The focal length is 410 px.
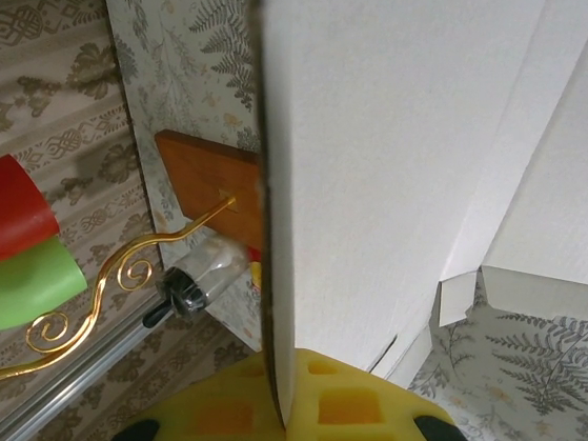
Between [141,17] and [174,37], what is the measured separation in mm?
46

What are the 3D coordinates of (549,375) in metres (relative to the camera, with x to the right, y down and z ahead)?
(0.203, 0.123, 0.331)

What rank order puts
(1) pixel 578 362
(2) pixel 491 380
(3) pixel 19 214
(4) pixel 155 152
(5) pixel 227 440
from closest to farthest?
(5) pixel 227 440 → (1) pixel 578 362 → (3) pixel 19 214 → (2) pixel 491 380 → (4) pixel 155 152

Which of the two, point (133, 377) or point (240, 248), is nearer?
point (240, 248)

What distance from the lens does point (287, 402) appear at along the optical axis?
67 millimetres

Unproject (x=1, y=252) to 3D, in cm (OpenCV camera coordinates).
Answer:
(-24.9, 2.7, 33.9)

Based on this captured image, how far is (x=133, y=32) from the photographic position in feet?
1.35

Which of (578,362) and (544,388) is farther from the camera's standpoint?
(544,388)

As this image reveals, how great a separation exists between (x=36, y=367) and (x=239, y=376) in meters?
0.34

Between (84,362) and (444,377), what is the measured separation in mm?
613

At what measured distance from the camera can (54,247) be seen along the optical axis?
390 millimetres

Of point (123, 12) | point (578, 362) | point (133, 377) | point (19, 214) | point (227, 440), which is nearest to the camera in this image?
point (227, 440)

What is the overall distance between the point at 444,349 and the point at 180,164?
0.34 meters

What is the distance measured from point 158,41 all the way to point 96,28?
0.321 feet

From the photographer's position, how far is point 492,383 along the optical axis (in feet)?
1.24

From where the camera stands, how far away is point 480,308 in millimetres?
336

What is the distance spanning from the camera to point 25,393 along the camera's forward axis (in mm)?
659

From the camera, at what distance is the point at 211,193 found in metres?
0.46

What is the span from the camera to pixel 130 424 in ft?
0.20

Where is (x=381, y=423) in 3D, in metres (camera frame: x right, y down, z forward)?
(0.014, 0.033, 0.067)

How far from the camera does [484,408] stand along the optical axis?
408mm

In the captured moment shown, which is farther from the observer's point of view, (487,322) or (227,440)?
(487,322)

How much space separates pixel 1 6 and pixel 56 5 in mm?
50
